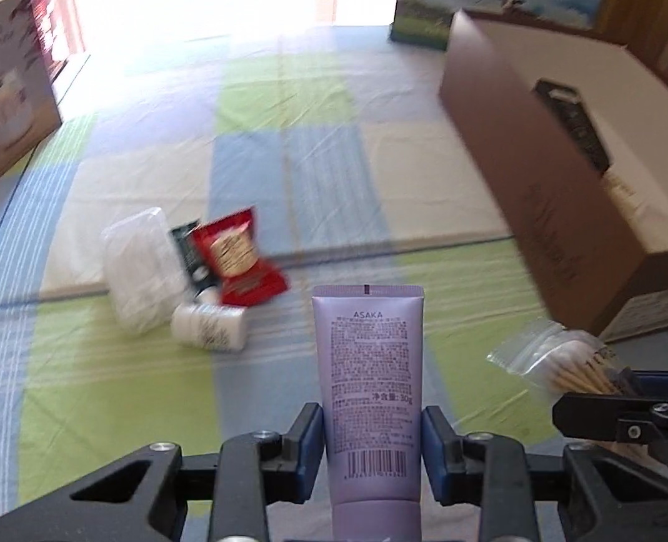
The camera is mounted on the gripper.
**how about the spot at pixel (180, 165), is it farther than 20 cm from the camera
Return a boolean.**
true

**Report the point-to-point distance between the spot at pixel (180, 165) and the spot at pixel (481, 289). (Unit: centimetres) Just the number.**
29.0

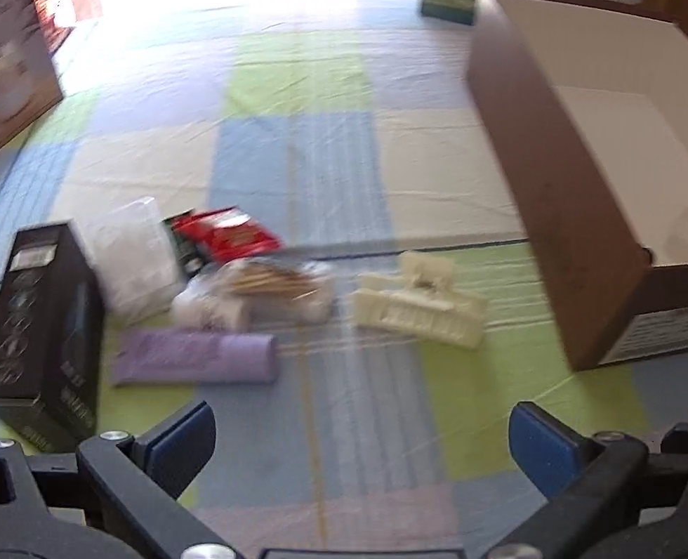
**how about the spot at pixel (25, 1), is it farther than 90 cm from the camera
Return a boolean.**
false

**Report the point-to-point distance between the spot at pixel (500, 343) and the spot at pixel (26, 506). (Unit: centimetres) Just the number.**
31.4

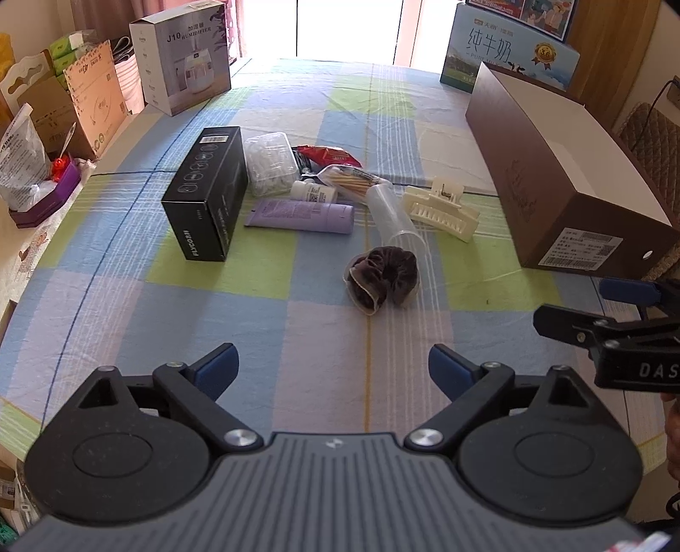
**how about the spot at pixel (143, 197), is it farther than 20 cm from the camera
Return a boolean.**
true

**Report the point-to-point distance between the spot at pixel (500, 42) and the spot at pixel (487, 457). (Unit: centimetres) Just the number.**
70.0

